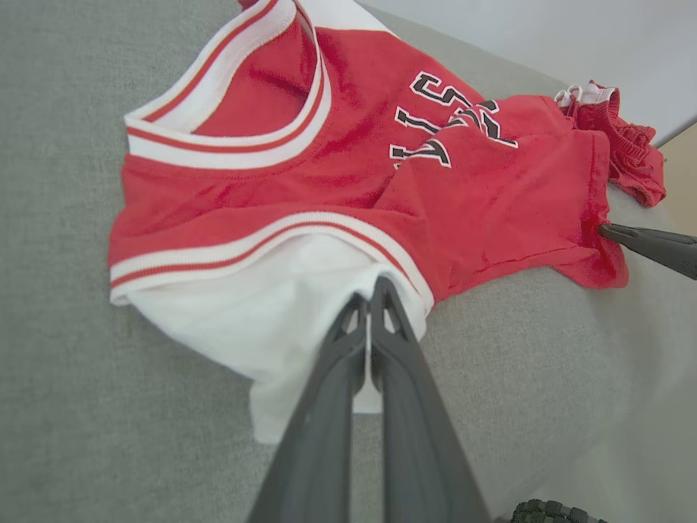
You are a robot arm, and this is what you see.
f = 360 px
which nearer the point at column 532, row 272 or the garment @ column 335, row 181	the garment @ column 335, row 181
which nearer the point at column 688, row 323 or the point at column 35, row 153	the point at column 35, row 153
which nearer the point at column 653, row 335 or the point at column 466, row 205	the point at column 466, row 205
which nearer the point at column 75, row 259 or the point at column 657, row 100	the point at column 75, row 259
